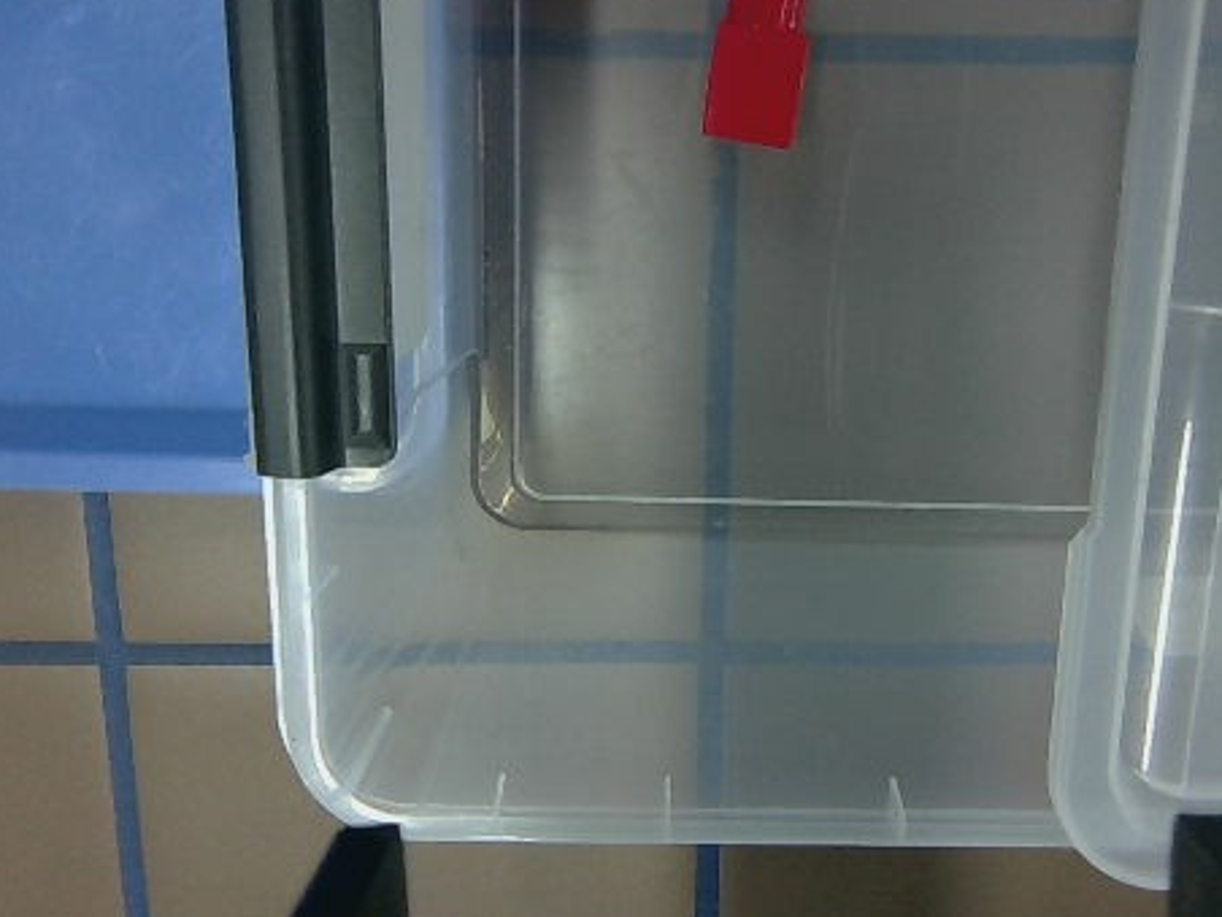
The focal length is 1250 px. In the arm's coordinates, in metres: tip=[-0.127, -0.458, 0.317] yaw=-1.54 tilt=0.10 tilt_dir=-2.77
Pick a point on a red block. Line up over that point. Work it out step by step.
Red block: at (758, 52)
Where the gripper would land: (690, 371)
Offset right in the picture ≈ 0.023 m
Offset up in the picture ≈ 0.114 m
Picture right, in the arm's axes = (cos(yaw), sin(yaw)) = (cos(-1.54), sin(-1.54)) = (0.031, -1.000)
Picture up, in the arm's axes = (-sin(yaw), cos(yaw)) = (1.000, 0.031)
Move = offset right * picture right + offset up * picture up = 0.023 * (0.031, -1.000) + 0.114 * (1.000, 0.031) = (0.115, -0.019) m
Target = tip + move = (-0.127, -0.458) + (0.115, -0.019) = (-0.012, -0.477) m
Length of the move = sqrt(0.115^2 + (-0.019)^2) = 0.117 m
Already lined up (within 0.02 m)? 0.117 >= 0.02, so no
